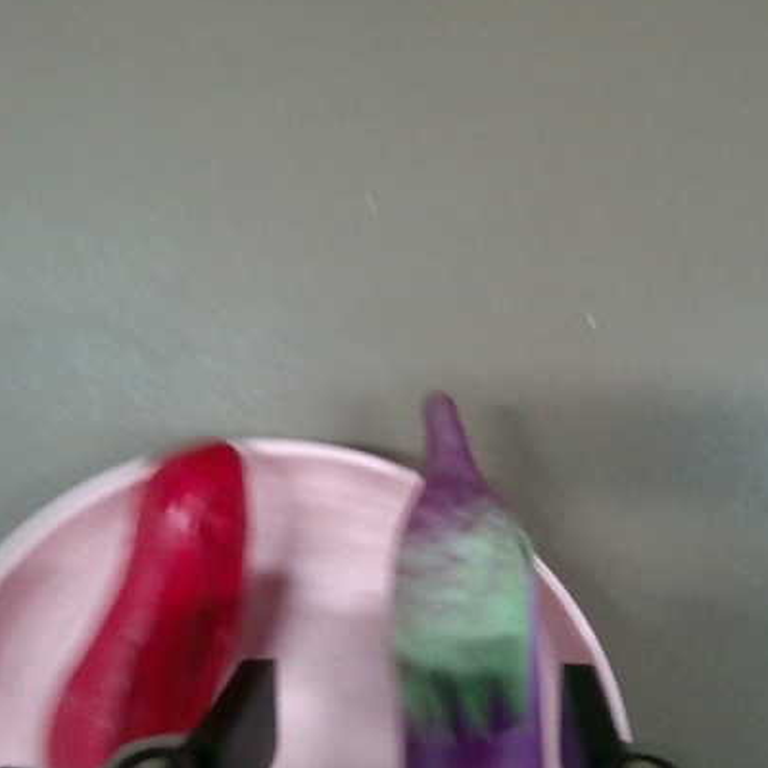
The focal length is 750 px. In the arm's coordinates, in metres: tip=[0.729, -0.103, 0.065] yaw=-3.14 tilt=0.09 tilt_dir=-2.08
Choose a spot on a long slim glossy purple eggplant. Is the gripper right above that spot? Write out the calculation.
Long slim glossy purple eggplant: at (461, 688)
Spot straight below the gripper: (416, 725)
Offset right in the image ≈ 0.009 m
Offset up in the image ≈ 0.016 m
Image right, in the arm's axes = (cos(yaw), sin(yaw)) = (cos(-3.14), sin(-3.14)) = (-1.000, -0.002)
Image up, in the arm's axes = (-sin(yaw), cos(yaw)) = (0.002, -1.000)
Move = offset right × image right + offset up × image up = 0.009 × (-1.000, -0.002) + 0.016 × (0.002, -1.000) = (-0.009, -0.016) m
Target = tip + move = (0.729, -0.103) + (-0.009, -0.016) = (0.720, -0.119) m
Length of the move = √((-0.009)² + (-0.016)²) = 0.018 m
Lined up (within 0.02 m)? 0.018 < 0.02, so yes
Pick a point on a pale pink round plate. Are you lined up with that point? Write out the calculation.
Pale pink round plate: at (325, 590)
Spot straight below the gripper: (416, 725)
Offset right in the image ≈ -0.028 m
Offset up in the image ≈ 0.019 m
Image right, in the arm's axes = (cos(yaw), sin(yaw)) = (cos(-3.14), sin(-3.14)) = (-1.000, -0.002)
Image up, in the arm's axes = (-sin(yaw), cos(yaw)) = (0.002, -1.000)
Move = offset right × image right + offset up × image up = -0.028 × (-1.000, -0.002) + 0.019 × (0.002, -1.000) = (0.028, -0.019) m
Target = tip + move = (0.729, -0.103) + (0.028, -0.019) = (0.757, -0.122) m
Length of the move = √(0.028² + (-0.019)²) = 0.034 m
Lined up (within 0.02 m)? 0.034 ≥ 0.02, so no
